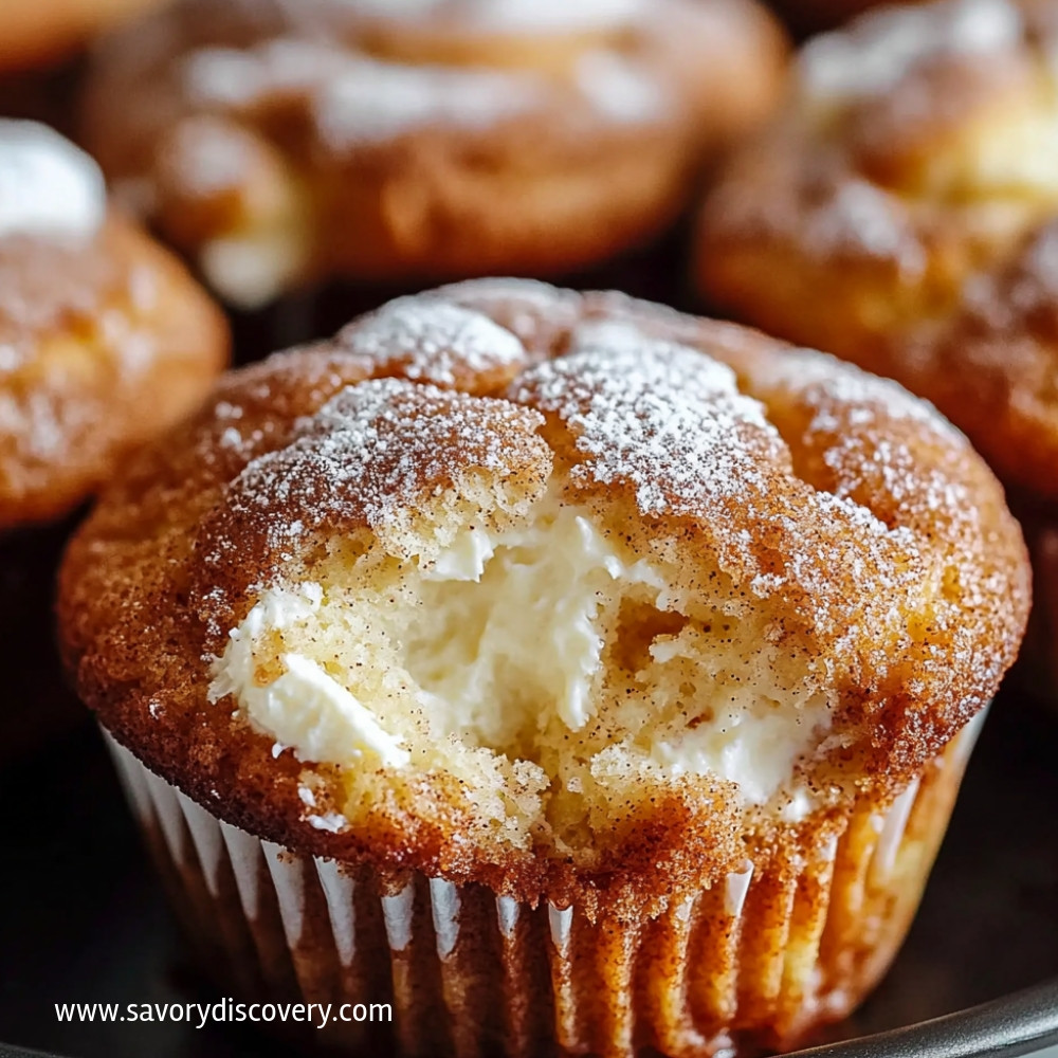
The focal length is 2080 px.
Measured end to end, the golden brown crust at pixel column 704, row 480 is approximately 7.4 centimeters.
